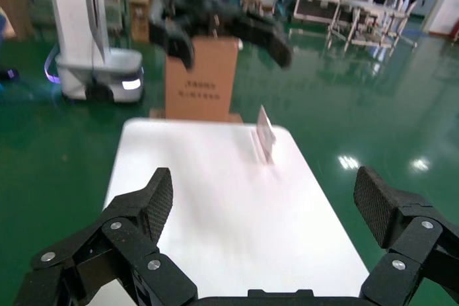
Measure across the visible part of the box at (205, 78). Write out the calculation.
True size ≈ 43.9 cm
Endpoints: (164, 76), (233, 80)
Apparent size = √((233 − 164)² + (80 − 76)²) = 69 px
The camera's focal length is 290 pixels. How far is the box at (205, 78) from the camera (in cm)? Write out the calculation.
Depth = focal length × true size ÷ apparent size = 290 × 43.9 ÷ 69 = 184.5 cm
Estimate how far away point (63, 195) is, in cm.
151.3
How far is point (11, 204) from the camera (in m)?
1.438
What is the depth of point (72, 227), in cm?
136.5
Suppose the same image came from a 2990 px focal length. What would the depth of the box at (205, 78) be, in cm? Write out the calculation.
Depth = focal length × true size ÷ apparent size = 2990 × 43.9 ÷ 69 = 1902.3 cm
